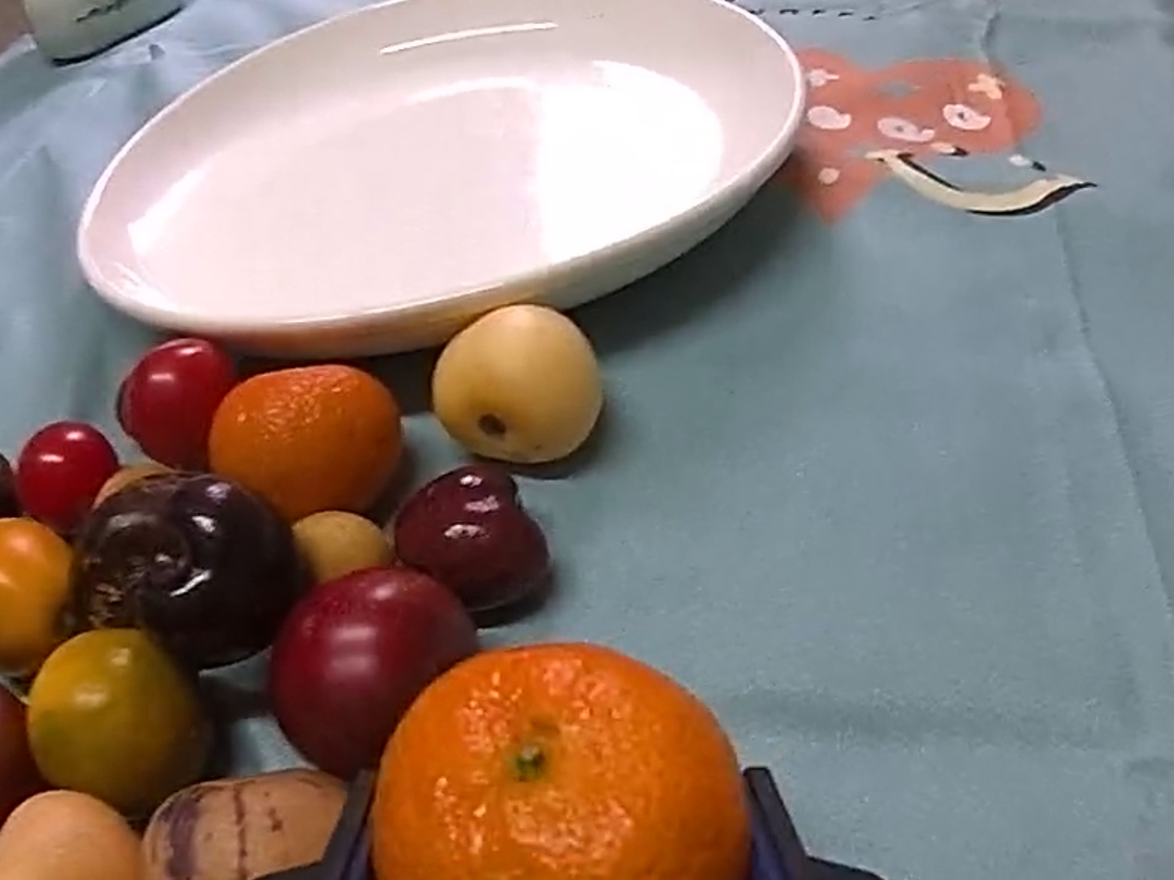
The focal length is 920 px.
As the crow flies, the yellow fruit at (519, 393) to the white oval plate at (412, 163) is 16 centimetres.
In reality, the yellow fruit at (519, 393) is 4 centimetres wide.
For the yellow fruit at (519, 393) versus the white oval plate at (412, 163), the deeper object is the white oval plate.
